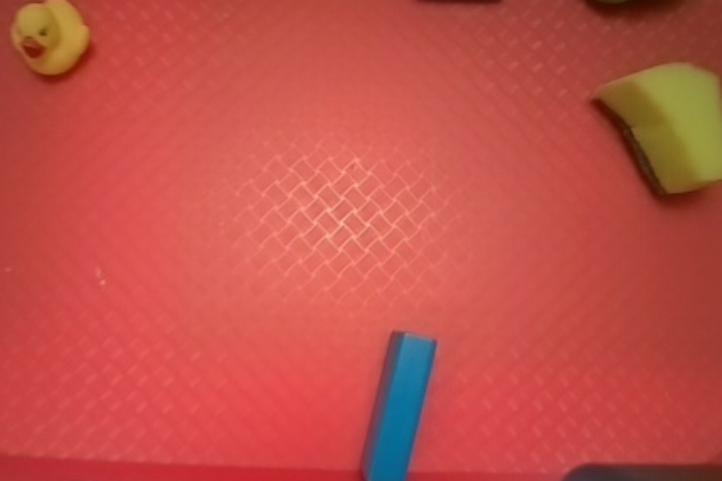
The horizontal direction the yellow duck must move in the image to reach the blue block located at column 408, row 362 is right.
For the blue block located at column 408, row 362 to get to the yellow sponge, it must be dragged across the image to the right.
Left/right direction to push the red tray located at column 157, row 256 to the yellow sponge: right.
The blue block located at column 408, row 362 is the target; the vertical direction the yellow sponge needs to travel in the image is down.
